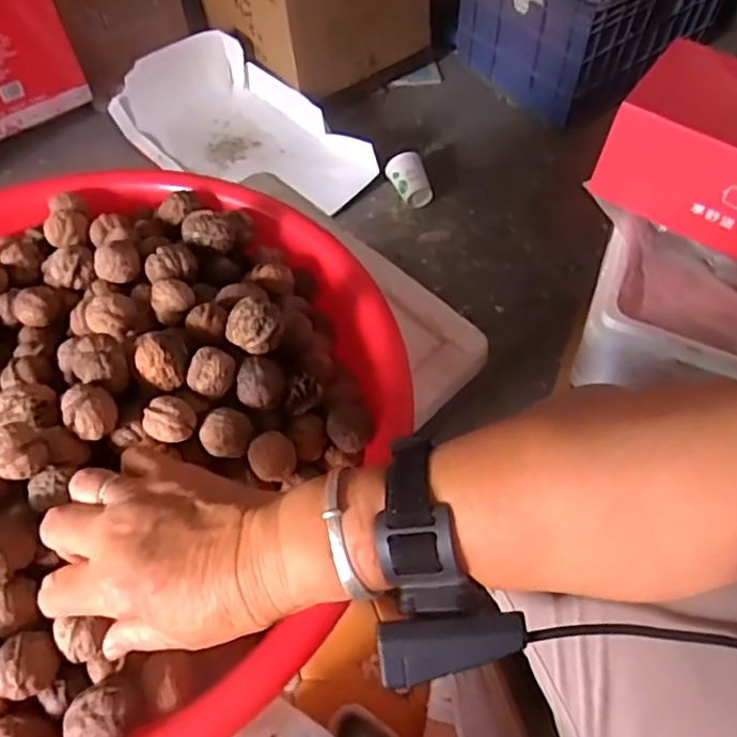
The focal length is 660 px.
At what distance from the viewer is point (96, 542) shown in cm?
33.3

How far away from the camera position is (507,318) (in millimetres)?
1034

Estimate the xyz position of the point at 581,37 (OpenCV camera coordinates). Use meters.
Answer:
(0.383, -0.595, 1.133)

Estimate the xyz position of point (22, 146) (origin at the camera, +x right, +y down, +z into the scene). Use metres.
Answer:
(-0.669, -0.433, 1.307)

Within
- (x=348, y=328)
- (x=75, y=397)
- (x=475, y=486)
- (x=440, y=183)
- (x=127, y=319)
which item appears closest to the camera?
(x=475, y=486)

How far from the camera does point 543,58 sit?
1.231 metres

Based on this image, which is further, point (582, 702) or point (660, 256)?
point (660, 256)

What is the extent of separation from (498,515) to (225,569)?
0.130m

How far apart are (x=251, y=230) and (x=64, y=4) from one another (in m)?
0.985

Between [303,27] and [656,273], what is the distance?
89.4cm

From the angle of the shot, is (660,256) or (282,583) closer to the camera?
(282,583)

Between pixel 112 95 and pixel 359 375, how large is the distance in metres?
1.109

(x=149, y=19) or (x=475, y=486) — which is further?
(x=149, y=19)

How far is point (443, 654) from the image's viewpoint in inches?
12.04

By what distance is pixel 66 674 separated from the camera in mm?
382

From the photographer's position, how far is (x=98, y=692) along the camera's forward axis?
14.38 inches

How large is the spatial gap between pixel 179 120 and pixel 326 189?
1.165 feet

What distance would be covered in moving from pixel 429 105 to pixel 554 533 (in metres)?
1.272

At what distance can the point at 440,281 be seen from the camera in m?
1.084

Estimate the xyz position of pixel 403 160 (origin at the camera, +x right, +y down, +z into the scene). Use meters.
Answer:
(0.064, -0.377, 1.172)

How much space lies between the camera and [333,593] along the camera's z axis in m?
0.305

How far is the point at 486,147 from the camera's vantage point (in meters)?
1.297

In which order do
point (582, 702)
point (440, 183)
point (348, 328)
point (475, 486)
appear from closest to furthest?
point (475, 486), point (582, 702), point (348, 328), point (440, 183)
